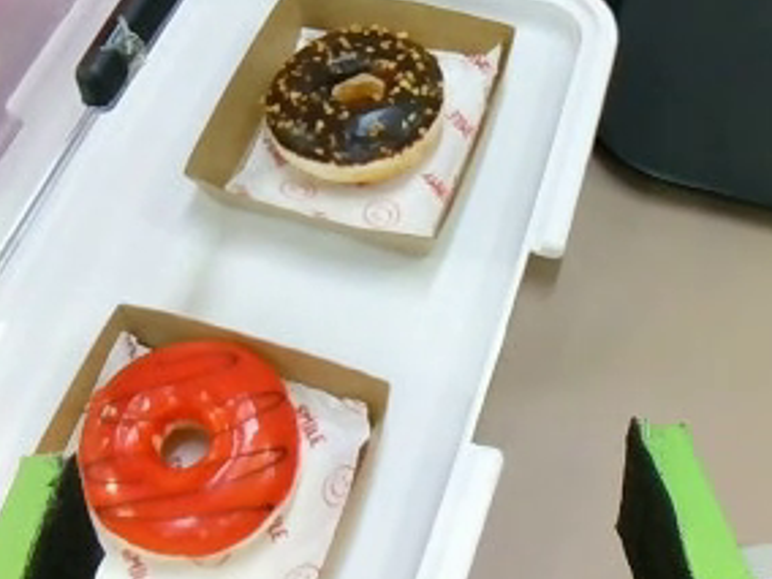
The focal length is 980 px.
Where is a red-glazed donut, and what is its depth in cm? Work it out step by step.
Position in the image: (221, 395)
Edges: (80, 448), (297, 448)
Size in the image = 297 - 80 = 217 px
True size ≈ 9.1 cm
Depth = focal length * true size / size in the image = 980 * 9.1 / 217 = 41.1 cm
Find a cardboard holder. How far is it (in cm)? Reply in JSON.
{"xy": [311, 4], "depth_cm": 54.2}
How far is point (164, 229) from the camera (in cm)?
49.1
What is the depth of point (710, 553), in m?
0.106
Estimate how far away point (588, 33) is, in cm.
50.9
